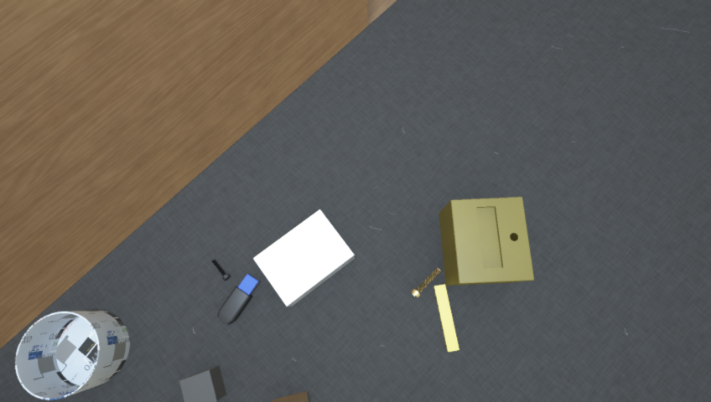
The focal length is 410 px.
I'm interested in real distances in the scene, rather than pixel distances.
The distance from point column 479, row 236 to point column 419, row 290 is 8 centimetres.
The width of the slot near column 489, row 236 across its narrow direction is 2 centimetres.
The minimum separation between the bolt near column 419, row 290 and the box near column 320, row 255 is 7 centimetres.
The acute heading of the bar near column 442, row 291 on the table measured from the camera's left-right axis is 80 deg.
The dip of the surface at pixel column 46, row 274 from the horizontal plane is 90 deg.
